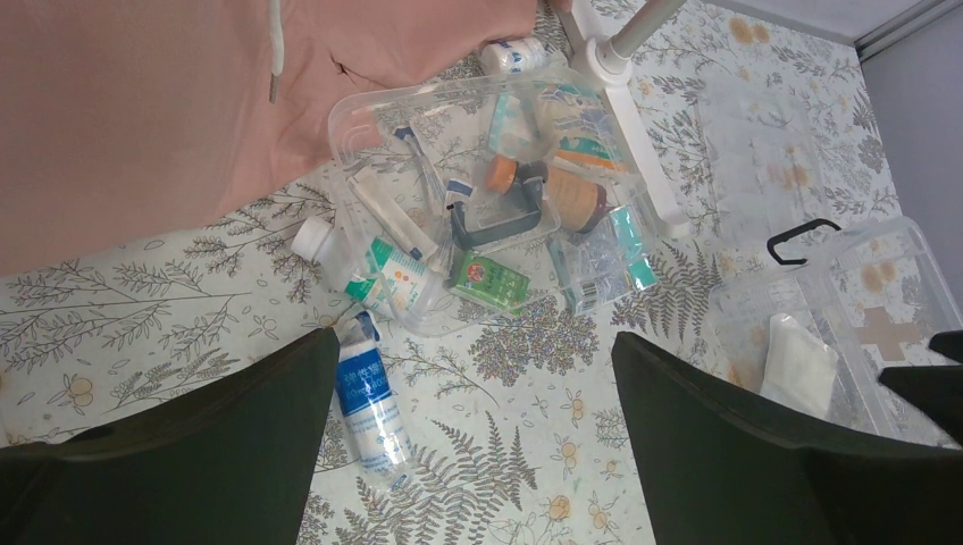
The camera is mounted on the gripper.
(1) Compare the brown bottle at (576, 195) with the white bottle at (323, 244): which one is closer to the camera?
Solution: The white bottle
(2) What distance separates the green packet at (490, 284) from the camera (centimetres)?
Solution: Approx. 37.7 centimetres
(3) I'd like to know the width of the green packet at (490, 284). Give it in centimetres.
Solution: Approx. 3.6 centimetres
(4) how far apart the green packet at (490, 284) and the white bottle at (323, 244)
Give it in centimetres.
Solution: Approx. 12.6 centimetres
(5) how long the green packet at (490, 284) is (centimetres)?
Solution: Approx. 5.9 centimetres
